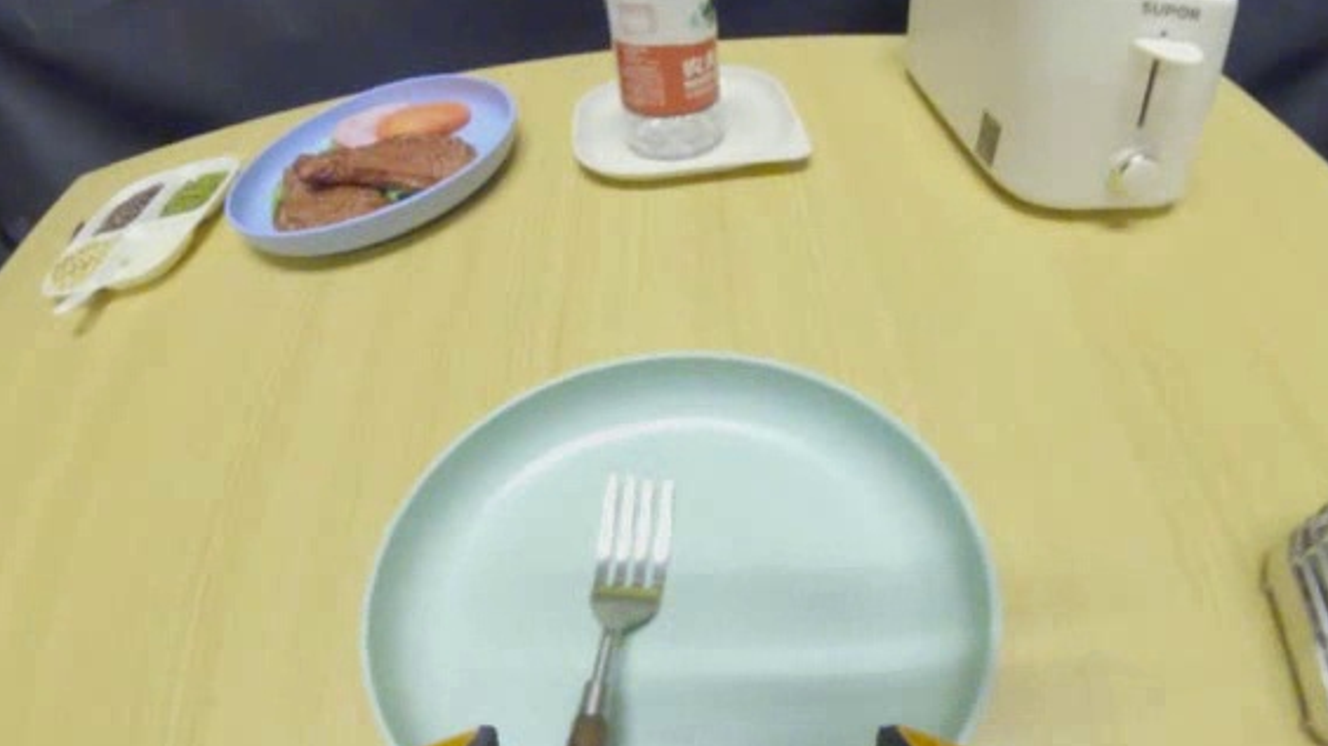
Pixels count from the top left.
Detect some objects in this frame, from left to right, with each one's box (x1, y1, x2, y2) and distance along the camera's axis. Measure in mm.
- blue plate: [226, 75, 516, 257], 464 mm
- brown meat: [275, 165, 389, 233], 416 mm
- brown meat: [292, 134, 473, 193], 423 mm
- white tray: [572, 64, 812, 181], 454 mm

